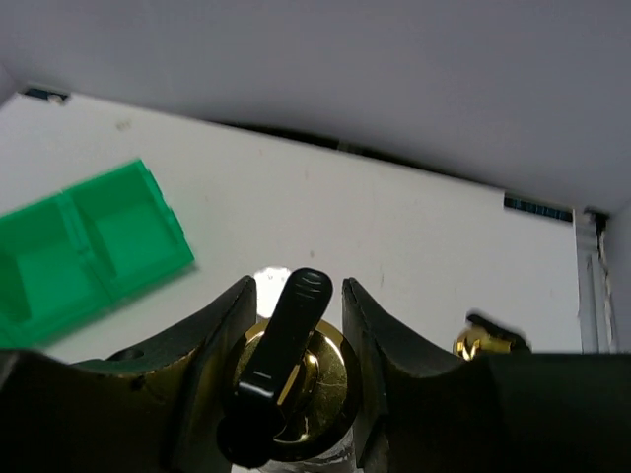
The point at <517, 102> sits 54.5 cm from the camera.
Taking depth into account, the point at <517, 102> and the point at <94, 210> are 65.1 cm apart.
The camera sees the point at <382, 211> at a depth of 63.1 cm.
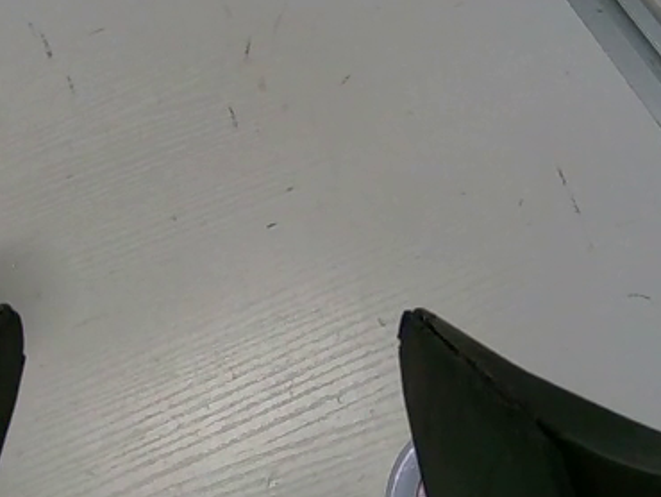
The point at <25, 397> sits 32.9 cm from the camera.
Taking depth into account, the point at <225, 226> and the point at <293, 451> are 11.6 cm apart.
The camera sees the point at <368, 81> at a depth of 37.9 cm.
